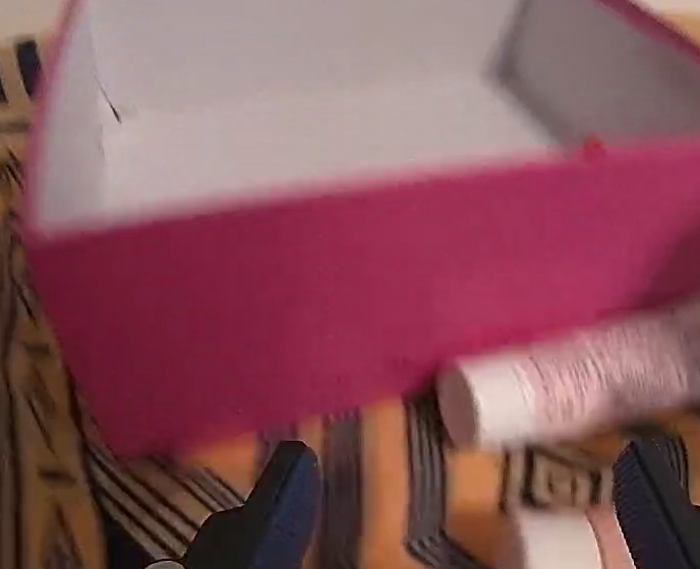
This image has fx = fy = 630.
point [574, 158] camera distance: 17 centimeters
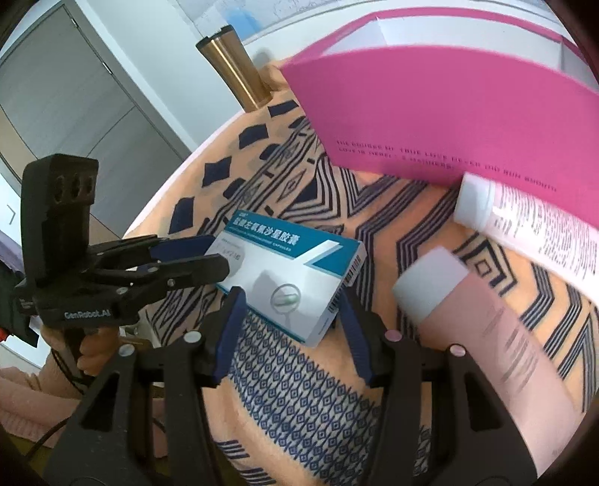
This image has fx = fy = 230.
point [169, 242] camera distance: 17 centimeters
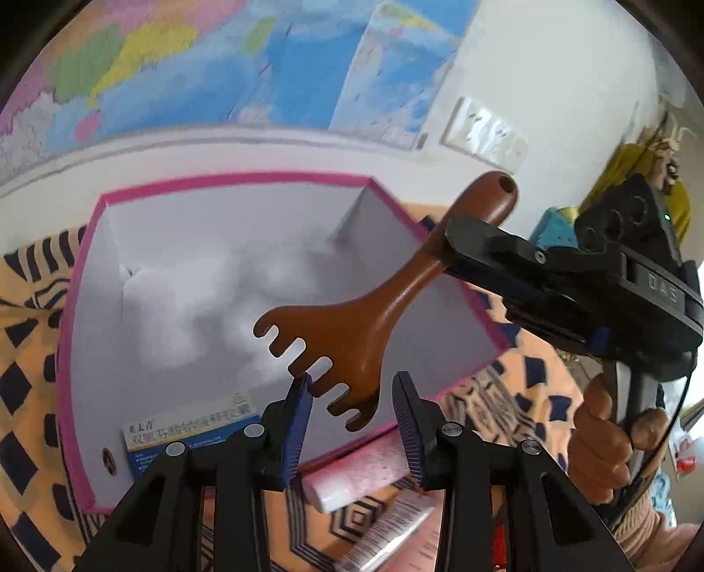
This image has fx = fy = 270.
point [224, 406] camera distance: 17 centimeters
